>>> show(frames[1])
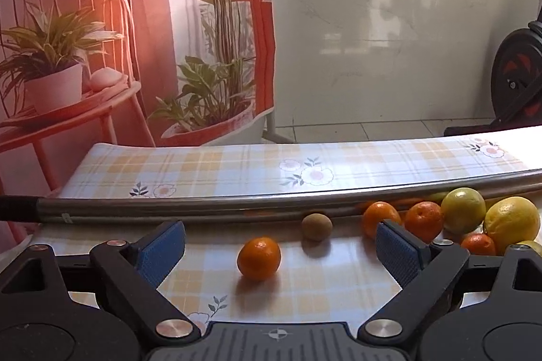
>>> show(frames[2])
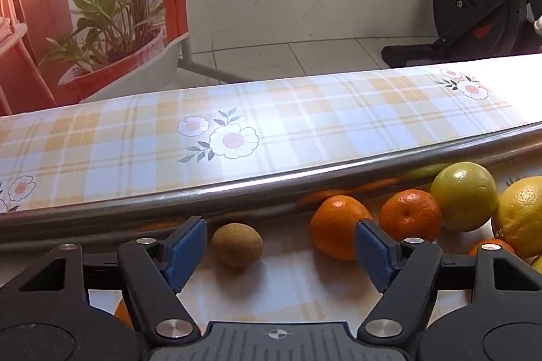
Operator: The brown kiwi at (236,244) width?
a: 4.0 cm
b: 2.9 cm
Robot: b
